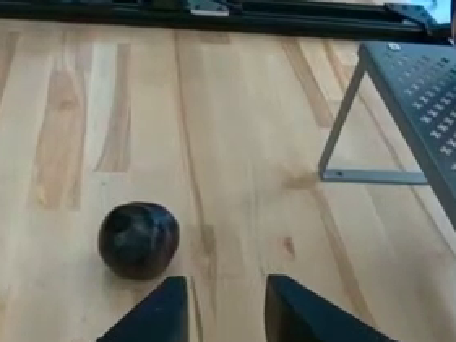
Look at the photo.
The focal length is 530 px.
Is the dark ball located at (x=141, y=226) farther from the right or left edge of the photo?
Options: left | right
Answer: right
To set a cup down as far from the dark ball as possible, which side of the image should it go on, right or left?
Options: right | left
Answer: right
